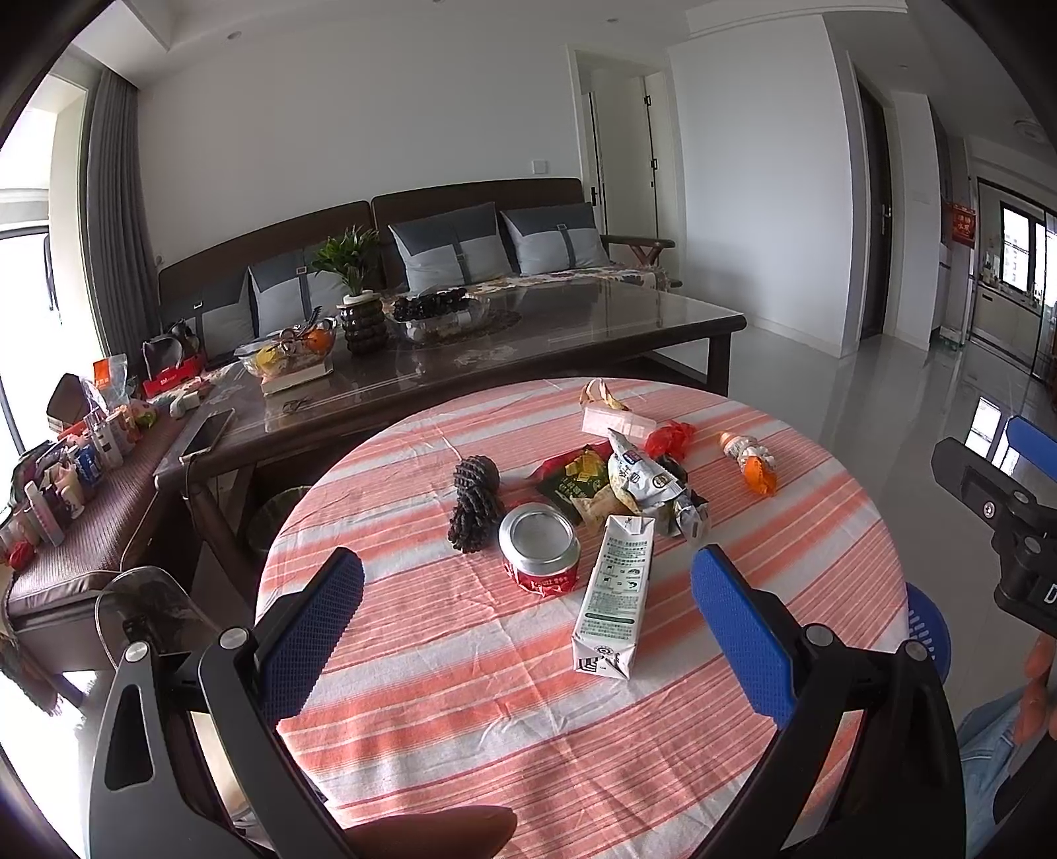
grip width for the tin can at (539, 546)	5.9 centimeters
foreground pick, the milk carton at (612, 595) vs the tin can at (539, 546)	The milk carton
the worktop at (463, 714) depth estimate	22.2 centimeters
